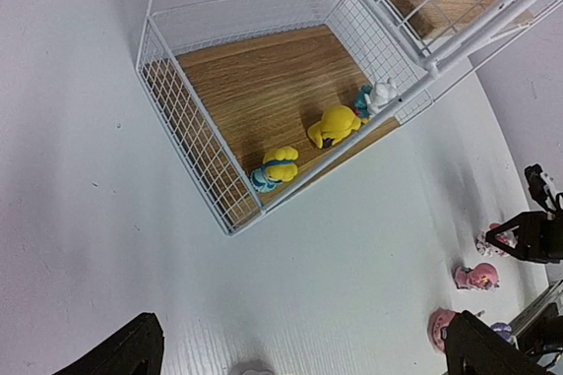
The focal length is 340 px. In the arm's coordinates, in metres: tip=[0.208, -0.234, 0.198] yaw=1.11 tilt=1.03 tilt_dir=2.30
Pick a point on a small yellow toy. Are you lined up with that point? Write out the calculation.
Small yellow toy: pixel (340, 120)
Going straight down, the gripper lands at: (180, 323)
Error right in the image ≈ 0.120 m
Error up in the image ≈ 0.201 m
Image right, in the arm's axes = (cos(yaw), sin(yaw)) = (cos(1.11), sin(1.11)) = (0.445, 0.896)
Image up, in the arm's axes = (-sin(yaw), cos(yaw)) = (-0.896, 0.445)
Move = error right * image right + error up * image up = 0.120 * (0.445, 0.896) + 0.201 * (-0.896, 0.445) = (-0.127, 0.197) m
Target = tip + move = (0.208, -0.234) + (-0.127, 0.197) = (0.081, -0.037) m
Distance to move = sqrt((-0.127)^2 + 0.197^2) = 0.234 m
Lined up (within 0.02 m)? 0.234 >= 0.02, so no
